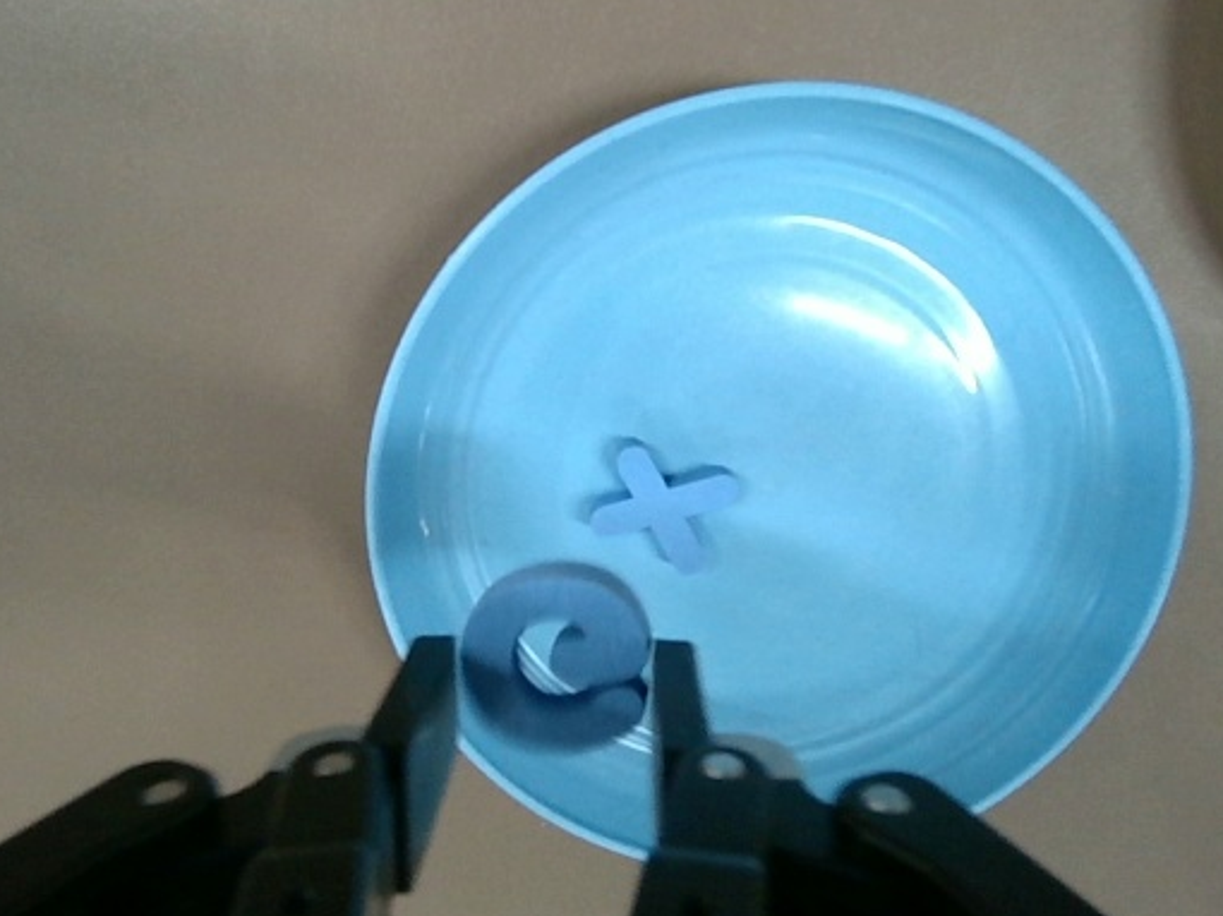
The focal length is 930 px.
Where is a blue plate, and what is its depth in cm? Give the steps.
Position in the image: (797, 382)
Opposite edges: (369, 511), (1185, 404)
Span in the image = sqrt((1185 - 369)**2 + (511 - 404)**2) = 823 px
Real span ~ 19.4 cm
Distance = focal length * real span / span in the image = 930 * 19.4 / 823 = 21.9 cm
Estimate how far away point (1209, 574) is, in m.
0.258
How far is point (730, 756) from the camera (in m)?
0.119
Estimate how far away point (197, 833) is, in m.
0.109
